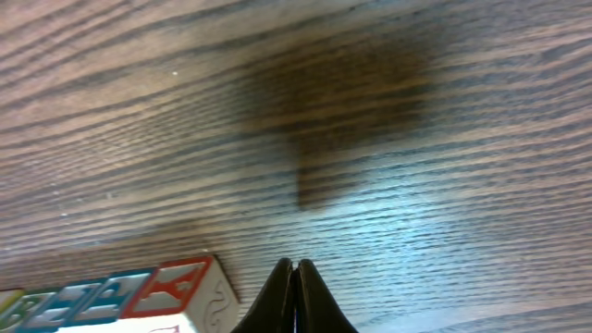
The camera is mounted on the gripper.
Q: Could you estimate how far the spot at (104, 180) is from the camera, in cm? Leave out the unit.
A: 12.1
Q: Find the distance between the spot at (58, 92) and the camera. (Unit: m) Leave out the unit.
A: 0.108
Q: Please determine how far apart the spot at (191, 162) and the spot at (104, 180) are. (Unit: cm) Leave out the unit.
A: 4.0
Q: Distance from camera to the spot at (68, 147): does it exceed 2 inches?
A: yes
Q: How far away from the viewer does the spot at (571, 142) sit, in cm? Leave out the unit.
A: 8.8
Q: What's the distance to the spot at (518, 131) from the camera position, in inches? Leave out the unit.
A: 3.5
